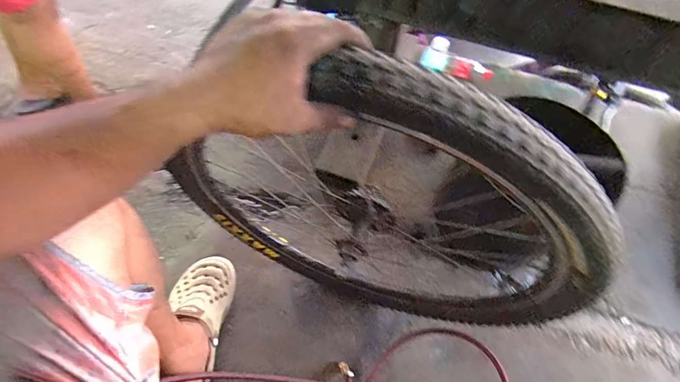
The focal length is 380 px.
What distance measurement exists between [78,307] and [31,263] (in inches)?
2.68

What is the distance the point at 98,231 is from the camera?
1.502ft

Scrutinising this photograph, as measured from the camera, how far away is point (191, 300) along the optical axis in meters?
0.786

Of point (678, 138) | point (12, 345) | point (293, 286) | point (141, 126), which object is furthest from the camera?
point (678, 138)

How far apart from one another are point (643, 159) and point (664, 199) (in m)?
0.123

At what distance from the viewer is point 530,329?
85.2 cm

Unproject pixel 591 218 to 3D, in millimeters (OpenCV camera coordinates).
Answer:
(229, 25, 349)

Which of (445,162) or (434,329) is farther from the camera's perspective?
(445,162)

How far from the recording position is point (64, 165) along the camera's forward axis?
1.011 ft

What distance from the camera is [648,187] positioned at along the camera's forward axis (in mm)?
1046

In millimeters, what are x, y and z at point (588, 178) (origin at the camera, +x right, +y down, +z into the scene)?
(221, -11, 341)

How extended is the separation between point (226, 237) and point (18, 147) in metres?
0.674

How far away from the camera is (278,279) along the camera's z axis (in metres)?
0.866

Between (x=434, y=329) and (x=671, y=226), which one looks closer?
(x=434, y=329)

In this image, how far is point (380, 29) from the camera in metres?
0.727

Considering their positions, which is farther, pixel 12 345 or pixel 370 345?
pixel 370 345

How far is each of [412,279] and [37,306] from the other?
2.313ft

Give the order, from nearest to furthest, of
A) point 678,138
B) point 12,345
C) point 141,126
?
point 141,126, point 12,345, point 678,138

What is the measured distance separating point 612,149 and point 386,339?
1.989 feet

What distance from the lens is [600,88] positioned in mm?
982

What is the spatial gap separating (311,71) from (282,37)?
34 millimetres

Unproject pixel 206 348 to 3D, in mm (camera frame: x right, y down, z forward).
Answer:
(-256, 301, 732)

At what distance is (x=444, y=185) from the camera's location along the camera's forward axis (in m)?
1.003
